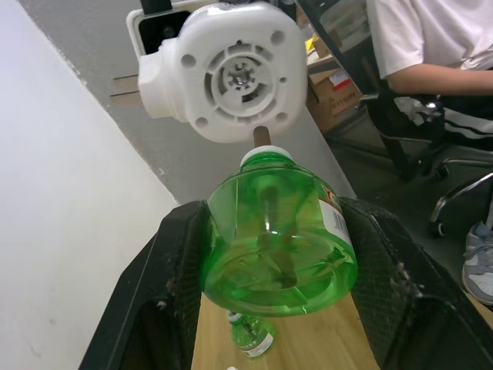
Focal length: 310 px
The z-distance from the camera to the seated person is thirty-one inches.
The longest visible dimension of the bottle is two inches.
Straight-line distance, the seated person to the bottle: thirty-six inches.
